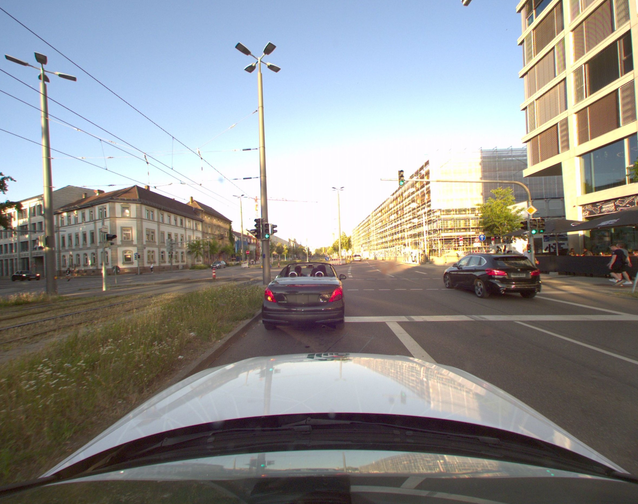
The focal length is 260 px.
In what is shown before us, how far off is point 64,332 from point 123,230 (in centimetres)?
4769

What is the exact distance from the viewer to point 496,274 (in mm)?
7952

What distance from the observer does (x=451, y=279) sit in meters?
11.2

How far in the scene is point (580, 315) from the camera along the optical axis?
6.23 m

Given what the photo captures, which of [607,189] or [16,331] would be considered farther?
[607,189]

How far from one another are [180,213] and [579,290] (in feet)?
209

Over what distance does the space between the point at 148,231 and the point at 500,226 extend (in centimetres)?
5273

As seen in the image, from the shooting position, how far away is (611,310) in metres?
6.67

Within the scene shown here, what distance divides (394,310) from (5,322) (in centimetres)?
1061

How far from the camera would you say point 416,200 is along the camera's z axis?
7048cm

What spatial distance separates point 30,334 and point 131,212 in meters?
47.2

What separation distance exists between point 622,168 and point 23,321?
60.3 ft

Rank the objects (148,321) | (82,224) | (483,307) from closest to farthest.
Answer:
(148,321), (483,307), (82,224)

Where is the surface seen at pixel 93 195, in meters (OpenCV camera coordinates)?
(-51.85, -12.88, 61.60)

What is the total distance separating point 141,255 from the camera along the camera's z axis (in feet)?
148

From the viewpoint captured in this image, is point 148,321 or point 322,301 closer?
point 322,301

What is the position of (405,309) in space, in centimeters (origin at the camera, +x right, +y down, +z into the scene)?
(240, 158, 721)

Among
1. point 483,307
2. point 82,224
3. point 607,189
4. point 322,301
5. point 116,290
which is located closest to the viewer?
point 322,301

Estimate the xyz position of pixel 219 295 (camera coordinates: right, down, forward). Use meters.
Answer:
(-2.94, 1.27, 7.78)

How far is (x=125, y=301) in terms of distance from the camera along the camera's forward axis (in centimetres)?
1014

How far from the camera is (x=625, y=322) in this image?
5538 mm

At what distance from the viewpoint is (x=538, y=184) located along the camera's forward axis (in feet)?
171
